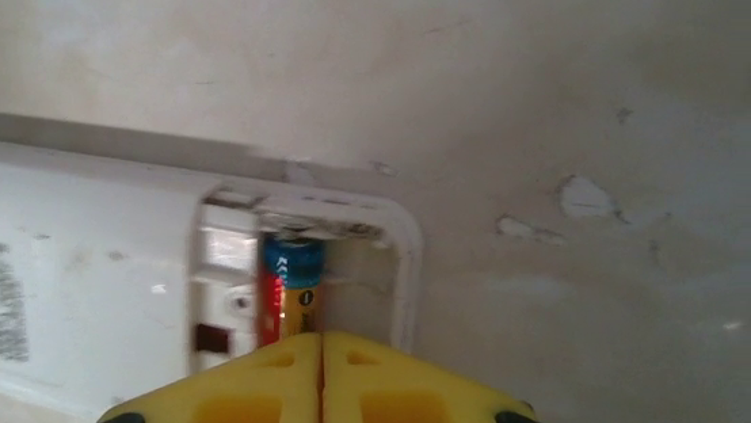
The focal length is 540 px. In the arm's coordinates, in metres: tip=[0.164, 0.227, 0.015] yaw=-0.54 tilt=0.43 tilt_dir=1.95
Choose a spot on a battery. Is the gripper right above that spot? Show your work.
Battery: at (288, 285)
Spot straight below the gripper: (334, 335)
Gap right in the picture ~ -0.004 m
Gap up in the picture ~ 0.015 m
Picture right, in the arm's axes = (cos(yaw), sin(yaw)) = (cos(-0.54), sin(-0.54)) = (0.858, -0.514)
Picture up, in the arm's axes = (-sin(yaw), cos(yaw)) = (0.514, 0.858)
Move = gap right * picture right + gap up * picture up = -0.004 * (0.858, -0.514) + 0.015 * (0.514, 0.858) = (0.004, 0.015) m
Target = tip + move = (0.164, 0.227) + (0.004, 0.015) = (0.168, 0.242) m
Distance to move = sqrt(0.004**2 + 0.015**2) = 0.016 m
Lined up (within 0.02 m)? 0.016 < 0.02, so yes
